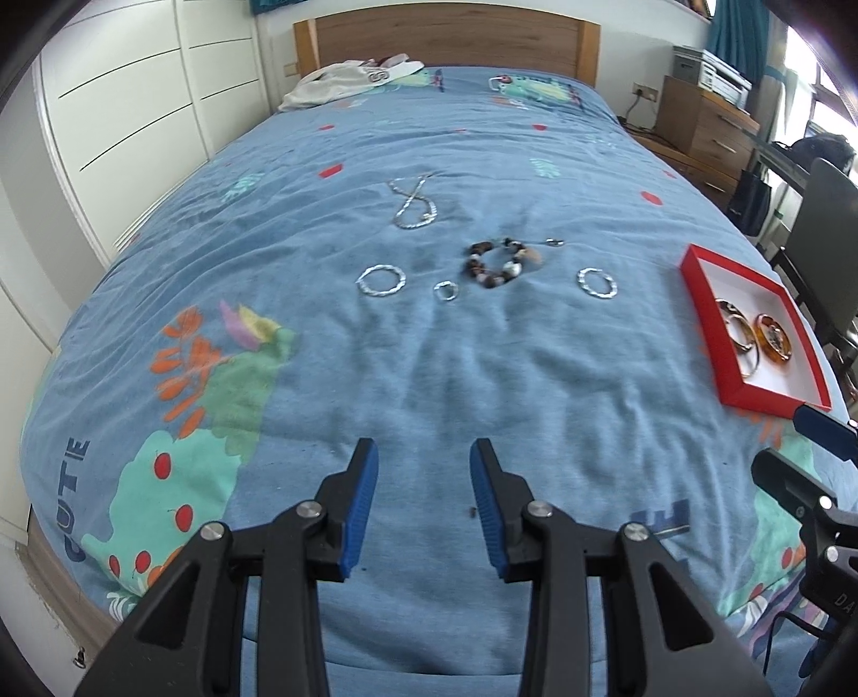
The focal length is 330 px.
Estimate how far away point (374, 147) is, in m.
0.499
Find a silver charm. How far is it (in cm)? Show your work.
Location: (379, 267)
Edge pixels: (356, 280), (405, 280)
Size in the image = 405 - 356 = 49 px
Actual size: about 4.6 cm
Distance = focal length * actual size / size in the image = 330 * 4.6 / 49 = 31.0 cm
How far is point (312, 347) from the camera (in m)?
0.254
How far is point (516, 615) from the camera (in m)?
0.141
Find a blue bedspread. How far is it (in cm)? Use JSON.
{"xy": [224, 369], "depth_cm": 24.6}
